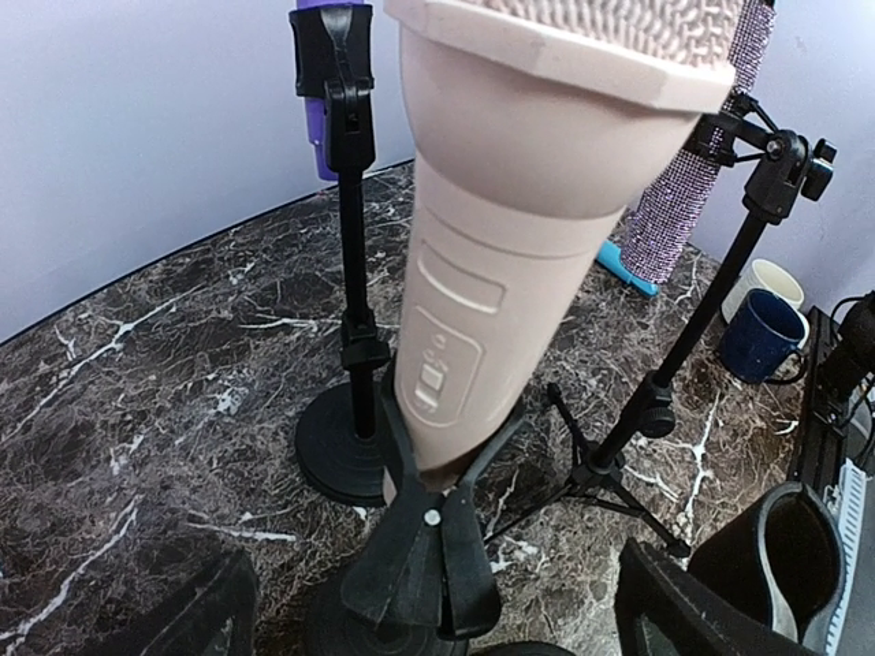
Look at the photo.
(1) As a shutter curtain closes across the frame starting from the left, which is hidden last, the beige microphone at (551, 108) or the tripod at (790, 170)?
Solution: the tripod
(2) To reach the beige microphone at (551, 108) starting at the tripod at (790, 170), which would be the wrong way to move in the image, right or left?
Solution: right
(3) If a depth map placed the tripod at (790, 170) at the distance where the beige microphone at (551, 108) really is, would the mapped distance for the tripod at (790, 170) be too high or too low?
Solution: too low
